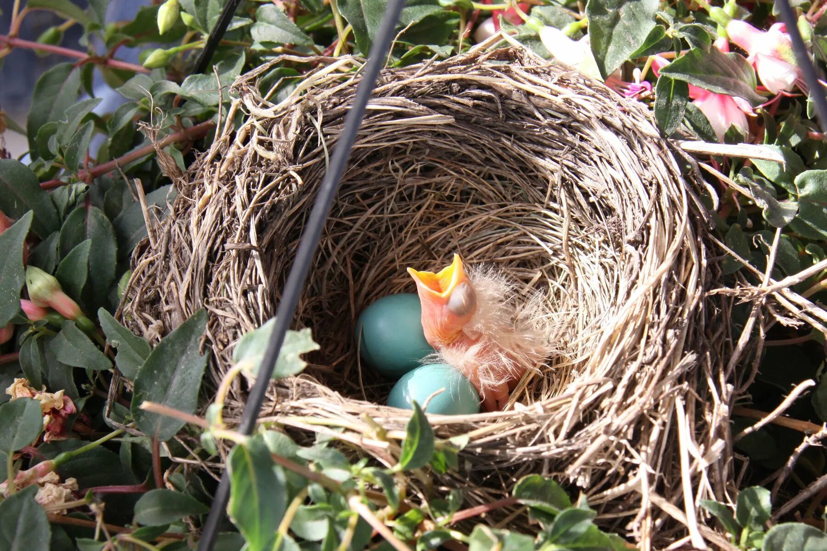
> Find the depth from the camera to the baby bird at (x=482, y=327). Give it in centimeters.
31
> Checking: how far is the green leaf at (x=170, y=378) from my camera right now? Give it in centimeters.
25
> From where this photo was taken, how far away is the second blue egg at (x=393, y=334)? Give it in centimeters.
31
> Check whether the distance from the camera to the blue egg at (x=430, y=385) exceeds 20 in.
no
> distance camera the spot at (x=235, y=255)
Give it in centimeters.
28
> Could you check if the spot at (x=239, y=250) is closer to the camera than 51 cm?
yes
